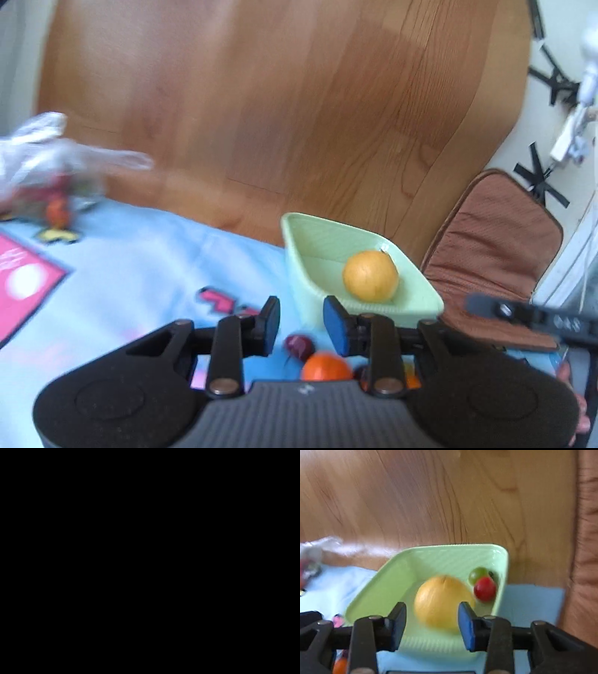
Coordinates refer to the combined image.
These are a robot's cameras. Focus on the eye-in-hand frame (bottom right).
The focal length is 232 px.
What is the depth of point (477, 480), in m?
0.277
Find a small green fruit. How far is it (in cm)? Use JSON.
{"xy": [478, 573], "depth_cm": 28.9}
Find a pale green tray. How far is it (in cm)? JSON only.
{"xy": [386, 577], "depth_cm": 31.4}
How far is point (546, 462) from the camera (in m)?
0.218
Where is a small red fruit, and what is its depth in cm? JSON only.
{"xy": [484, 589], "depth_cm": 26.5}
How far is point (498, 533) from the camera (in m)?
0.313
